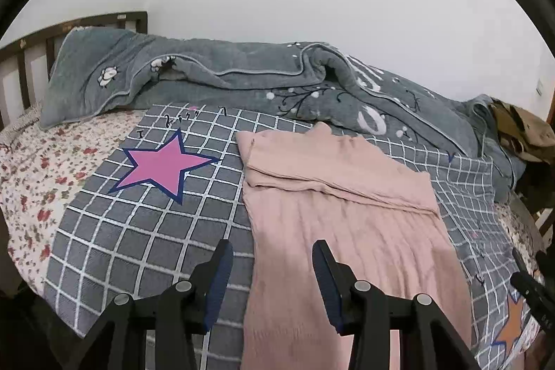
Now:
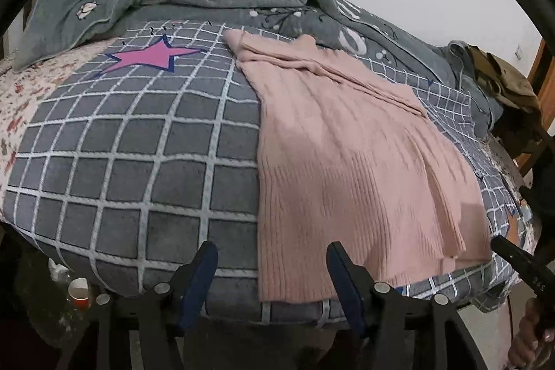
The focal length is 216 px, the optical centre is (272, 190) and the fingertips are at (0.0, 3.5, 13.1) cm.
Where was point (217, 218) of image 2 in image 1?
[213, 357]
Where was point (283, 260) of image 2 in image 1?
out of view
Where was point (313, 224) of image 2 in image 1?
[282, 369]
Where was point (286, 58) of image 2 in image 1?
[294, 178]
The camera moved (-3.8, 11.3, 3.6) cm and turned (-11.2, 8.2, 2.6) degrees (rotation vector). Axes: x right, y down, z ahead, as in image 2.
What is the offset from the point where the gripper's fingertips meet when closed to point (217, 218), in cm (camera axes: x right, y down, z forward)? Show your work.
Match in image 1: (213, 357)
Lens distortion: too large to triangulate
Estimated depth: about 14.2 cm
Right of the camera = (x - centre x) * depth / focal length = (217 - 272) * 14.2 / 216 = -3.6 cm
Down from the camera = (y - centre y) * depth / focal length = (218 - 190) * 14.2 / 216 = 1.8 cm
Offset = (right, down, depth) - fingertips = (-3.6, 1.8, 14.2) - (0.0, 3.5, 13.1) = (-3.6, -1.7, 1.1) cm
Would closing now pinch that exact spot? no
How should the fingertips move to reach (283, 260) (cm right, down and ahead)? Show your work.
Match in image 1: out of view, so can't triangulate
Estimated depth: about 13.6 cm
Right of the camera: about 0.7 cm
Down from the camera: about 4.6 cm
Offset = (right, down, depth) - fingertips = (0.7, 4.6, 13.6) - (0.0, 3.5, 13.1) = (0.7, 1.1, 0.5) cm
Would closing now pinch that exact spot? maybe
